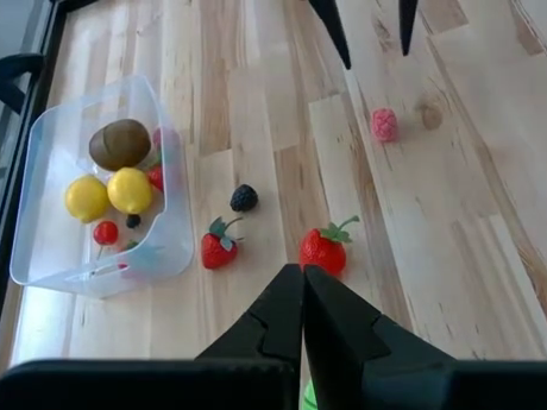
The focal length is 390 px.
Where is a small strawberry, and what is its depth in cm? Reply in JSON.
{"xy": [218, 244], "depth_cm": 33.3}
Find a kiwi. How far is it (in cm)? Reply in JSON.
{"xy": [120, 142], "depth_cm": 39.0}
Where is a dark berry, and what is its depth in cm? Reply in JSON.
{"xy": [244, 200], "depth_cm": 35.2}
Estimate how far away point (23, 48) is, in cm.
245.4
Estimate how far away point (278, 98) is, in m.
0.417
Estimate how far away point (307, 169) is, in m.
0.369
